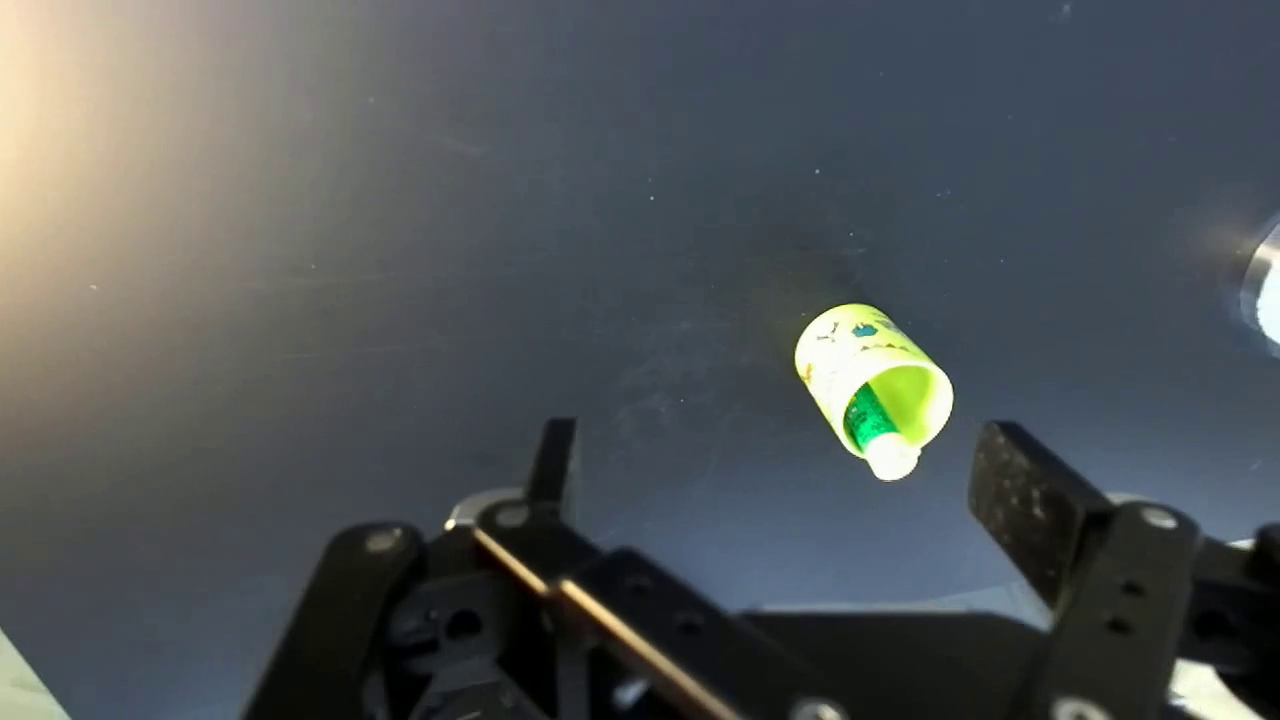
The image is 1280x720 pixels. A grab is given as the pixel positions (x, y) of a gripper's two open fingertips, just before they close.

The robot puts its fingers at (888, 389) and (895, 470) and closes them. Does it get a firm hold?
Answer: Yes

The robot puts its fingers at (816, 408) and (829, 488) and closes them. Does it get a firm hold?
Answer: No

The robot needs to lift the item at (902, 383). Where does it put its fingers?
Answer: [[836, 441], [952, 417]]

